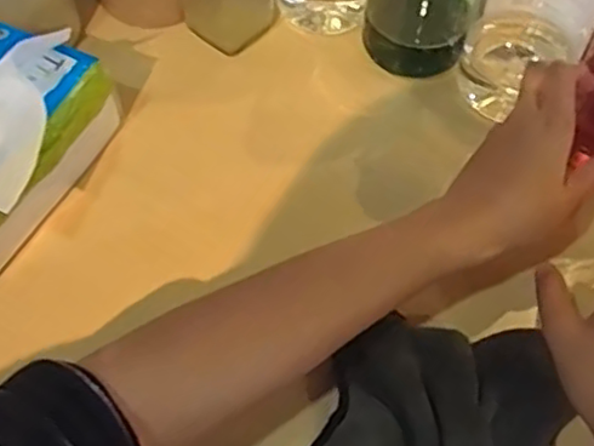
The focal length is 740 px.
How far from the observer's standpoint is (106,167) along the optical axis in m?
0.527

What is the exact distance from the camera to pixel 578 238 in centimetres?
49.6

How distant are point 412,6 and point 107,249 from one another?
0.930 ft

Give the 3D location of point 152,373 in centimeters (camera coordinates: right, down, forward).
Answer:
(-6.8, 7.1, 35.3)

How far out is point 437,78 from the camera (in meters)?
0.572

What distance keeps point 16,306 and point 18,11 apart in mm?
218

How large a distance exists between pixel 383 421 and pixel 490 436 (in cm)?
5.9

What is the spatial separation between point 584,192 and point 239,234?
8.78 inches

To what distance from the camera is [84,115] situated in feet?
1.604

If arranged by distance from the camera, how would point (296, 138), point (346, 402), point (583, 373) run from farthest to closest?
point (296, 138), point (346, 402), point (583, 373)

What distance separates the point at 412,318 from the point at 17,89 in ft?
0.925

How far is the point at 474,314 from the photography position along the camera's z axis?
46.8 cm

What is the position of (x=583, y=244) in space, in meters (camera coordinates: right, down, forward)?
(0.195, 0.014, 0.493)

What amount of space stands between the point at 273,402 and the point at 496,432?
12.9 cm

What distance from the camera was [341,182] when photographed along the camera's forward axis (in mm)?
521

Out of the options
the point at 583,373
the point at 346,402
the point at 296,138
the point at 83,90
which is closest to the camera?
the point at 583,373

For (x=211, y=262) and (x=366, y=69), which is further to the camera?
(x=366, y=69)

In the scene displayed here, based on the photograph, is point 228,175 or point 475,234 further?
point 228,175

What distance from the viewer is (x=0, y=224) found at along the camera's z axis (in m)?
0.468

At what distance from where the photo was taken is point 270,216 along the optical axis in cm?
50.8

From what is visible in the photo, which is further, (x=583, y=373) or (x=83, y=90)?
(x=83, y=90)

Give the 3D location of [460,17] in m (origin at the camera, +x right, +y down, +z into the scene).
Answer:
(0.121, -0.152, 0.537)

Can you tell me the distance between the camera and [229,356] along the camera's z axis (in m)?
0.367
